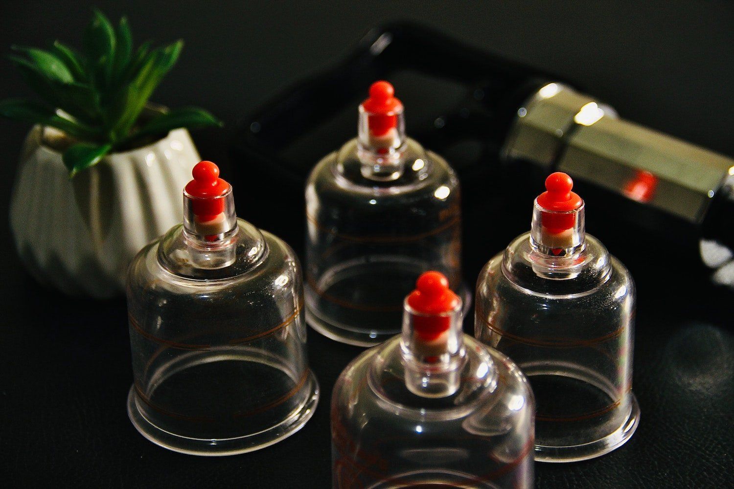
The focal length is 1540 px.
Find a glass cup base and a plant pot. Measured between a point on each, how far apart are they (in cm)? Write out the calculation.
Glass cup base: at (231, 442), depth ≈ 42.7 cm
Plant pot: at (95, 210), depth ≈ 46.1 cm
Difference in the image plane ≈ 7.9 cm
Depth difference = 46.1 - 42.7 = 3.4 cm
Total distance = √(difference in the image plane² + depth difference²) = √(7.9² + 3.4²) = 8.6 cm
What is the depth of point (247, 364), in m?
0.440
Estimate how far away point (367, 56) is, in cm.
57.4
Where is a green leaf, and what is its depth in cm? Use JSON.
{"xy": [143, 87], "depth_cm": 47.1}
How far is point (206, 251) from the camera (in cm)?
41.9
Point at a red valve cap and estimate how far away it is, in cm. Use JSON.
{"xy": [431, 305], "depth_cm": 36.9}
